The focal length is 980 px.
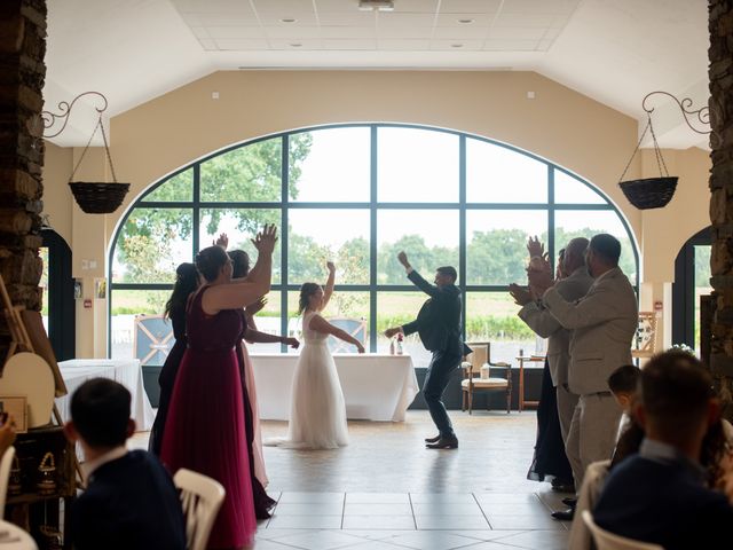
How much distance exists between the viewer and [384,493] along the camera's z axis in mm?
6938

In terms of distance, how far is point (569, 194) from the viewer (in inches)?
488

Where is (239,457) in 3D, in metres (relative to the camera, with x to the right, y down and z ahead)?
(-0.68, 0.98, 5.24)

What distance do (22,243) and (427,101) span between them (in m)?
7.83

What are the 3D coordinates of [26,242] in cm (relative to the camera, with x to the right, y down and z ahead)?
(-175, -17, 505)

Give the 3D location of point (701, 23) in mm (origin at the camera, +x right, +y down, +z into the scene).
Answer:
(2977, -2234, 8719)

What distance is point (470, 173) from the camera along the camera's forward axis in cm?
1245

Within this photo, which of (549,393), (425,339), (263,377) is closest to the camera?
(549,393)

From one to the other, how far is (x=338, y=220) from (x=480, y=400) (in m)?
2.89

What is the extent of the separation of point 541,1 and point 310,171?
4.18 meters

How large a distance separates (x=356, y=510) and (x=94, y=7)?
5.14m

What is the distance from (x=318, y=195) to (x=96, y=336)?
3.26 metres

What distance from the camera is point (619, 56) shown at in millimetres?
10359

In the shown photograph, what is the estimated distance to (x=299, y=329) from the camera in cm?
1224

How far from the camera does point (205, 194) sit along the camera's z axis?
12398 millimetres

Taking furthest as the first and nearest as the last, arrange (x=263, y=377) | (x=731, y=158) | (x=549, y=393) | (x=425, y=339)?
(x=263, y=377)
(x=425, y=339)
(x=549, y=393)
(x=731, y=158)

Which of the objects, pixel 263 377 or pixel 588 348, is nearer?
pixel 588 348

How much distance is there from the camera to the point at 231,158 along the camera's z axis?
12.3 meters

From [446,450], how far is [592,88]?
16.9ft

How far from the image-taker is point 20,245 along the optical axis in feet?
16.5

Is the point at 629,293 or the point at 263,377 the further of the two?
the point at 263,377

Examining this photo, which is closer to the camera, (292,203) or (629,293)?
(629,293)

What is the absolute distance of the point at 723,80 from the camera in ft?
16.3
